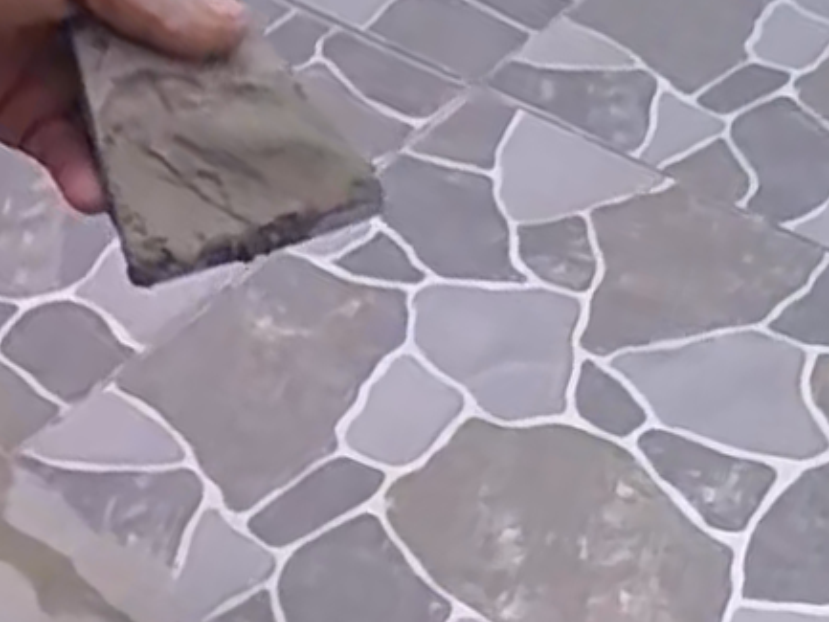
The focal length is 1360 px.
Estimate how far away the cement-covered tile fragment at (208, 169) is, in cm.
43.2
